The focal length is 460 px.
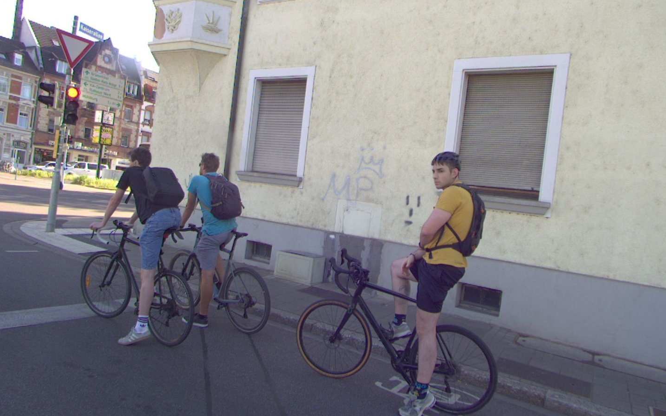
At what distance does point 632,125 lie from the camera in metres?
5.68

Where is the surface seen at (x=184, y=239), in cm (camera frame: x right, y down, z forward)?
(-143, 29, 443)

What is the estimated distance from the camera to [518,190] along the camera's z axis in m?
6.52

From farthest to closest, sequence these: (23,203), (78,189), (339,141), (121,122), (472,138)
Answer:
(121,122) > (78,189) > (23,203) > (339,141) > (472,138)

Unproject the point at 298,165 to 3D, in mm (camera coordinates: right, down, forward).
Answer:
(-631, -751, 8328)

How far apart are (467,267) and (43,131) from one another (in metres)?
63.4

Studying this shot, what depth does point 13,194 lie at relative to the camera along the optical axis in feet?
61.4

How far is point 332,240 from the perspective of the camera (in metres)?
7.71

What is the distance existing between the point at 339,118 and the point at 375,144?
2.72ft

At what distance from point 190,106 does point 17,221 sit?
18.6ft

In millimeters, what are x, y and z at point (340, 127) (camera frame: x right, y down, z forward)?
(136, -1312, 7746)

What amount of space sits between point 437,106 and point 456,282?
13.2ft

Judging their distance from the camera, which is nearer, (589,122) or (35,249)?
(589,122)

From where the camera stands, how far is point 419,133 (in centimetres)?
706

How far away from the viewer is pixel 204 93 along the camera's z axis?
948cm

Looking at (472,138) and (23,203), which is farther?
(23,203)

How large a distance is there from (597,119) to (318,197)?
4289mm

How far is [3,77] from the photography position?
51.0 m

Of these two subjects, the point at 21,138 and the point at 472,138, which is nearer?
the point at 472,138

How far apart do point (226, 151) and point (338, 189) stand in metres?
2.74

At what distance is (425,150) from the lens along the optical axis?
701cm

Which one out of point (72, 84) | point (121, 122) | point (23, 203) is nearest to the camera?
point (23, 203)

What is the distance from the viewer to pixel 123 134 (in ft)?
211
